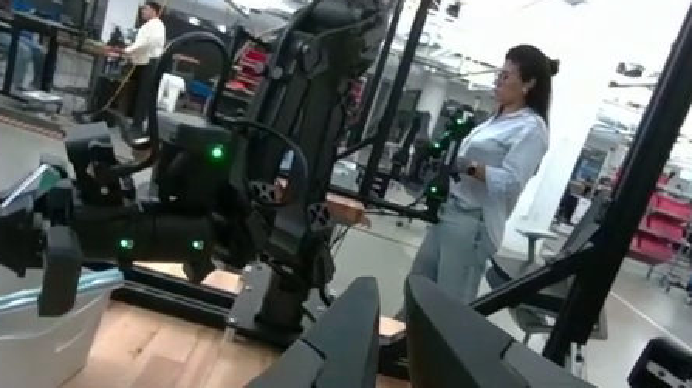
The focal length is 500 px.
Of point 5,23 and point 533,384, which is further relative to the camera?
point 5,23

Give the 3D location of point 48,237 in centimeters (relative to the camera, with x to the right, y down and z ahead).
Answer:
(-19.6, 2.9, 33.0)

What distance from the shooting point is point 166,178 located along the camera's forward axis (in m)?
0.415

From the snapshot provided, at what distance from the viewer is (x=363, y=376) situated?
63 millimetres

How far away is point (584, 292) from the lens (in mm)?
611

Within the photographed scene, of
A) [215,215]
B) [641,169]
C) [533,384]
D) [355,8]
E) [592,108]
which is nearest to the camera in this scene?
[533,384]

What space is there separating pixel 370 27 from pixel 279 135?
0.150m

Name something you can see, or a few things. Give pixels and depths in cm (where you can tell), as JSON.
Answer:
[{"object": "person", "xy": [488, 195]}, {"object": "pale-teal utensil", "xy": [8, 302], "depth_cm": 43.3}]

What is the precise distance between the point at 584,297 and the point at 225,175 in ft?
1.508

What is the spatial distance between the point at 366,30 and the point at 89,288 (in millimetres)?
365

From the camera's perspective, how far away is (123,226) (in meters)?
0.400

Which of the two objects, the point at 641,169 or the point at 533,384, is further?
the point at 641,169

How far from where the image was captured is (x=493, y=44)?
4.407 metres

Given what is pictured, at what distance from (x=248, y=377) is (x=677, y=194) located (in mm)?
4992

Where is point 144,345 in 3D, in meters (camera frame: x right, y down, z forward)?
(-0.218, 0.165, 0.539)

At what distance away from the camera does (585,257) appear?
60.4 cm

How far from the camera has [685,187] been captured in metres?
4.429

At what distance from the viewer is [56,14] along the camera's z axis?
4796mm
